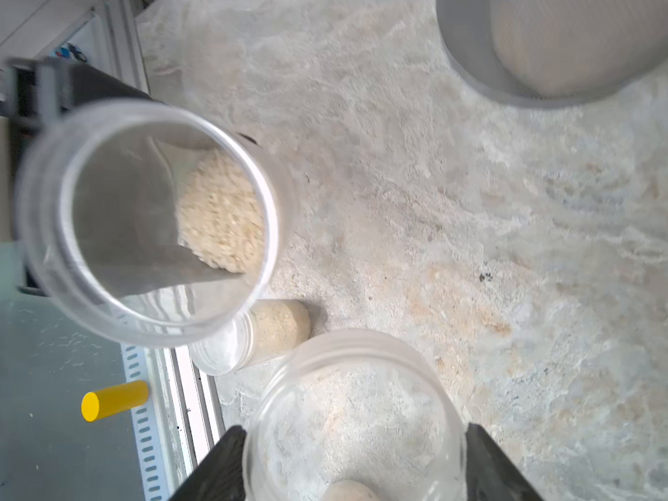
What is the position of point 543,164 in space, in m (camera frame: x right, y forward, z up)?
(0.193, 0.286, 0.073)

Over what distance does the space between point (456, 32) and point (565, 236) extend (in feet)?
0.66

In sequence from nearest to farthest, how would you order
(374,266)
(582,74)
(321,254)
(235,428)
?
(235,428) → (582,74) → (374,266) → (321,254)

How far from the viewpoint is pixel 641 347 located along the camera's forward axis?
0.801 ft

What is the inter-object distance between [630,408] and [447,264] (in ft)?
0.58

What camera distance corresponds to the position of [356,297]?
338mm

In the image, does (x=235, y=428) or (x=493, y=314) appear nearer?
(x=235, y=428)

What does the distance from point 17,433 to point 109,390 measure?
285 millimetres

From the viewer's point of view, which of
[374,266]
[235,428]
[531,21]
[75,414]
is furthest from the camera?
[75,414]

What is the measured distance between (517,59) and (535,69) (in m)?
0.02

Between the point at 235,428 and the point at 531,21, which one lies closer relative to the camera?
the point at 235,428

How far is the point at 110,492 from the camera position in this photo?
427 mm

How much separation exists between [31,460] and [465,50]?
76.9 centimetres

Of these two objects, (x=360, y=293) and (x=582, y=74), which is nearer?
(x=582, y=74)

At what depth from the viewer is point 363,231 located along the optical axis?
34.4 centimetres

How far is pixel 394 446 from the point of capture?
305 mm

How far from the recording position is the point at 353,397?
0.33 m

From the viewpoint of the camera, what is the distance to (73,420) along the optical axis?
0.47 m

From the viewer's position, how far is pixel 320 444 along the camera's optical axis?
1.094 feet

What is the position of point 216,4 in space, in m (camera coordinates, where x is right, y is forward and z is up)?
(-0.164, 0.468, 0.323)

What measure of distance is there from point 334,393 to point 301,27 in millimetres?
409

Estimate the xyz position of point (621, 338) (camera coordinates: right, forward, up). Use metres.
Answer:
(0.238, 0.250, -0.068)

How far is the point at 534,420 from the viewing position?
265mm
